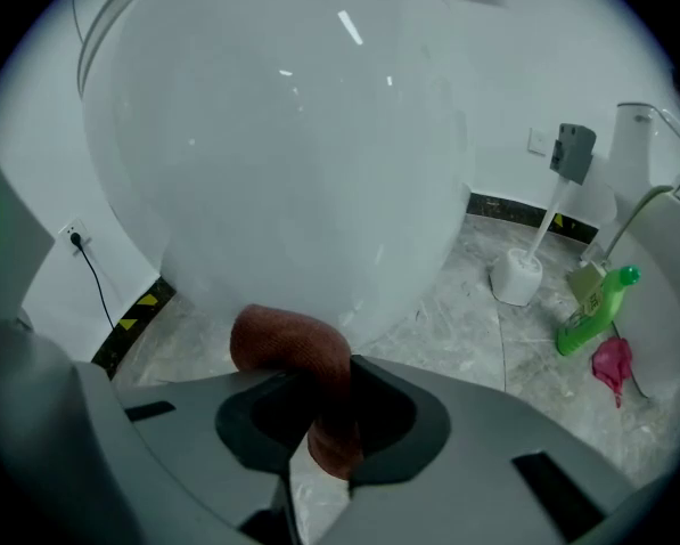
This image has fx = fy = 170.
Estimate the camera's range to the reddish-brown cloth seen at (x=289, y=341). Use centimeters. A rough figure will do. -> The camera's distance to the reddish-brown cloth seen at (x=289, y=341) comes out to 9cm.
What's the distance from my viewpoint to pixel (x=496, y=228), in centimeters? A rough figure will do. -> The depth of pixel (x=496, y=228) is 53cm.
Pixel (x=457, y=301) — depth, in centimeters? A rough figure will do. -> Pixel (x=457, y=301) sits 35cm from the camera.
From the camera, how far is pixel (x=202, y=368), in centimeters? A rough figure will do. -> The image puts pixel (x=202, y=368) at a depth of 31cm.
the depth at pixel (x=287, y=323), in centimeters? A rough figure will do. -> As far as I can tell, pixel (x=287, y=323) is 9cm from the camera.
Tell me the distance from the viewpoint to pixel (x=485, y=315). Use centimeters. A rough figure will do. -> As far as I can tell, pixel (x=485, y=315) is 31cm from the camera.
